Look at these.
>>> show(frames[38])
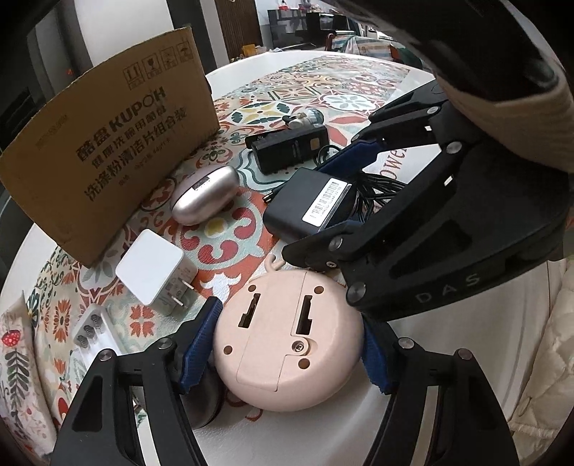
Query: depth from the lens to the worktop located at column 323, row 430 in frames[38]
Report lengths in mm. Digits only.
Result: 85
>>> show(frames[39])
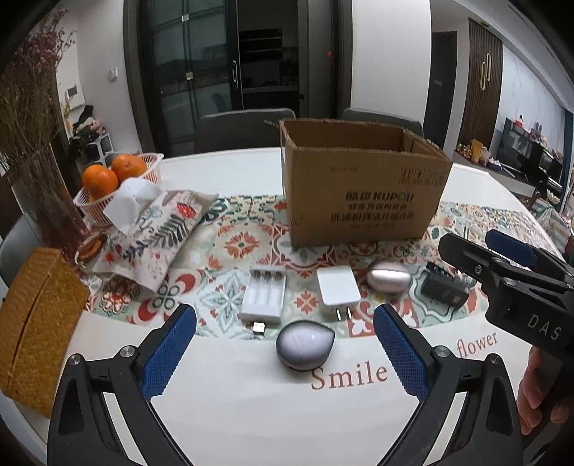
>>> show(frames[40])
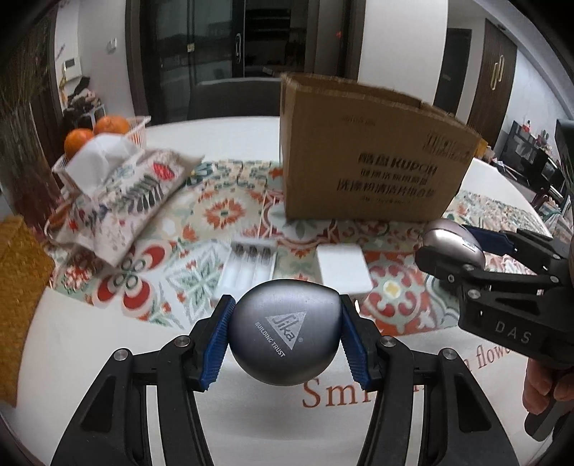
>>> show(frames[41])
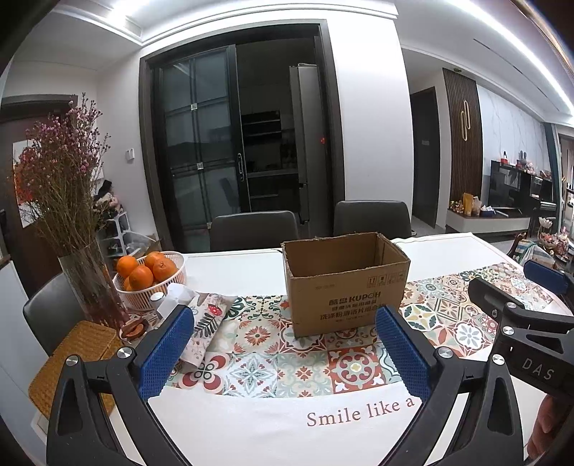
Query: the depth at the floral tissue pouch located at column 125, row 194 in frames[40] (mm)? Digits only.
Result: 202
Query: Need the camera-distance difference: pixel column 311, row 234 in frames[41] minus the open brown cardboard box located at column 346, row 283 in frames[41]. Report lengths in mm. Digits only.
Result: 1586
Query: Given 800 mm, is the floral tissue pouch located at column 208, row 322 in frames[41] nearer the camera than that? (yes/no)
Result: yes
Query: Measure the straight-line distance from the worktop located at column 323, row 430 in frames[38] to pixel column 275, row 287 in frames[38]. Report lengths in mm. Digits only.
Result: 85
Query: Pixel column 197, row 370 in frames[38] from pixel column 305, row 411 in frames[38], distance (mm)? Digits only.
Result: 64
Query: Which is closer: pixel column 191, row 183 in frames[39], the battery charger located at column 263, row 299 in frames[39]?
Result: battery charger located at column 263, row 299 in frames[39]
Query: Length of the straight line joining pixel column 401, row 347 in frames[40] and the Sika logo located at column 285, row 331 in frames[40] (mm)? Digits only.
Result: 50
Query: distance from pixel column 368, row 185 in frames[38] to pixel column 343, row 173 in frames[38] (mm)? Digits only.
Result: 20
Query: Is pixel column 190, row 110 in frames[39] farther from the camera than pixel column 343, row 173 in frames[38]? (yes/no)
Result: yes
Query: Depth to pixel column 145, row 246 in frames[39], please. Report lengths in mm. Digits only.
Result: 252
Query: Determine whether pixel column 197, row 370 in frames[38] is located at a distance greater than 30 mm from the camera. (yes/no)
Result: yes
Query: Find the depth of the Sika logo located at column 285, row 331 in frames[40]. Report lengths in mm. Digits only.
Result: 92
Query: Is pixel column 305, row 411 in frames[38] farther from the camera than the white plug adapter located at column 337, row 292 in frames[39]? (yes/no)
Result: no
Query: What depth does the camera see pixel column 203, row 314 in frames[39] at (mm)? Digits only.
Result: 242
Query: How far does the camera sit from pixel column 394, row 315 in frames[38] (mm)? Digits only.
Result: 61
